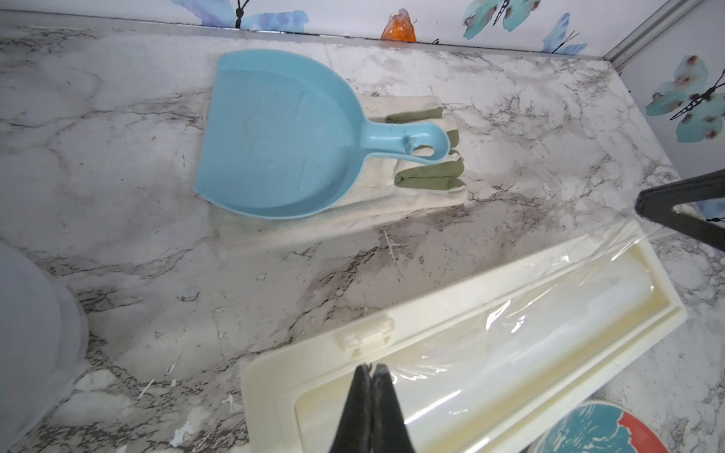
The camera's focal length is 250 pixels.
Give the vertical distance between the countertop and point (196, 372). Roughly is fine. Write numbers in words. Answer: Zero centimetres.
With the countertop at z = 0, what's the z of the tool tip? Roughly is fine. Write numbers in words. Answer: Eleven centimetres.
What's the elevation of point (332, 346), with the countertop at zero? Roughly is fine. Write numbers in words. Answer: Eight centimetres.
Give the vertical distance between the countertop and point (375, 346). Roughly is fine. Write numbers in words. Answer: Eight centimetres.
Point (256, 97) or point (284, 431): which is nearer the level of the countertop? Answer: Point (256, 97).
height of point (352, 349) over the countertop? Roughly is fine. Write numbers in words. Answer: Eight centimetres.
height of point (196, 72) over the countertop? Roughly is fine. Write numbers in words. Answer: Zero centimetres.
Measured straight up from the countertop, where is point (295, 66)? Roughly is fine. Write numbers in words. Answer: Three centimetres.
